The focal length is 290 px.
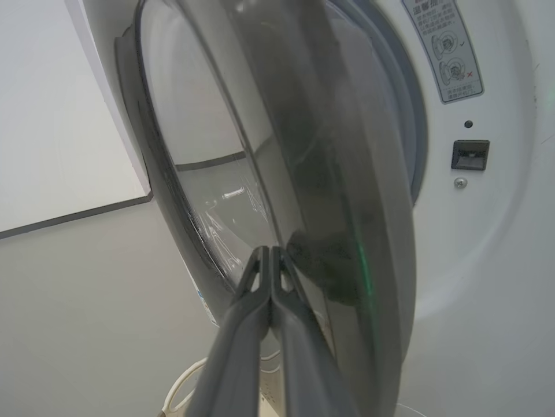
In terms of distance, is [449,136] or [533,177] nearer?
[533,177]

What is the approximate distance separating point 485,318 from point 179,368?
0.58 metres

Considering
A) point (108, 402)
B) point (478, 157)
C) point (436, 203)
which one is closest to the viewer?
point (478, 157)

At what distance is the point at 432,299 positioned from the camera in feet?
0.79

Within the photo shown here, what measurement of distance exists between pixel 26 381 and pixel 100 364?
0.18m

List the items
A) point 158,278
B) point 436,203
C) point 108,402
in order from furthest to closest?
point 158,278 → point 108,402 → point 436,203

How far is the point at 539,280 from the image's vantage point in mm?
182

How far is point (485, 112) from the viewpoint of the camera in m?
0.17

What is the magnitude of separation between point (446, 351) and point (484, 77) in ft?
0.72

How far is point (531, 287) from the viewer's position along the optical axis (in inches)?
7.35

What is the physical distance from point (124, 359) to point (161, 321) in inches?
4.72

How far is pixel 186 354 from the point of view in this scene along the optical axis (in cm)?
62.4

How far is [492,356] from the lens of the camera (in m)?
0.23

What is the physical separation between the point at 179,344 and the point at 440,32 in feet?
2.37

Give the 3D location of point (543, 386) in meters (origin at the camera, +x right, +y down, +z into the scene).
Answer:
(0.200, 0.134, 0.212)

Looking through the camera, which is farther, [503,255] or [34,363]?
[34,363]

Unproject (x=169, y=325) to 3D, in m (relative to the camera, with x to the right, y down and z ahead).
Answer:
(-0.279, 0.301, 0.709)

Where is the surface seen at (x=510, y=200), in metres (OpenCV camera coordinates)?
(0.141, -0.005, 0.175)

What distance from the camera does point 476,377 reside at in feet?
0.80

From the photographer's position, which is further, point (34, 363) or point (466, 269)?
point (34, 363)

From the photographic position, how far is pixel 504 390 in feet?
0.77

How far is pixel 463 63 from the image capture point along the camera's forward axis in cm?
16.7

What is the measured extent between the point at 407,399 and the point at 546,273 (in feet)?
0.71
